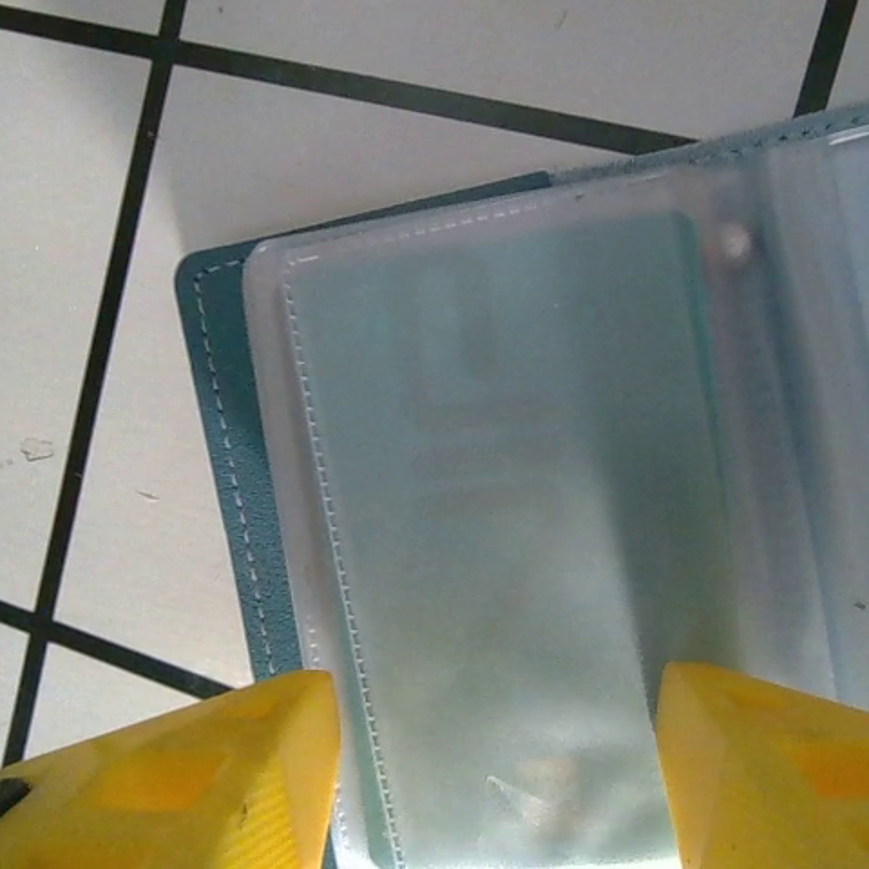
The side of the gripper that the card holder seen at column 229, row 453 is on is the left.
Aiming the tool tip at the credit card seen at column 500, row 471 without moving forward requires 1mm right and 21mm up.
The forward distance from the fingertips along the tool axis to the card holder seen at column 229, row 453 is 33mm.
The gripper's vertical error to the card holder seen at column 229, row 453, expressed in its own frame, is 20mm up.
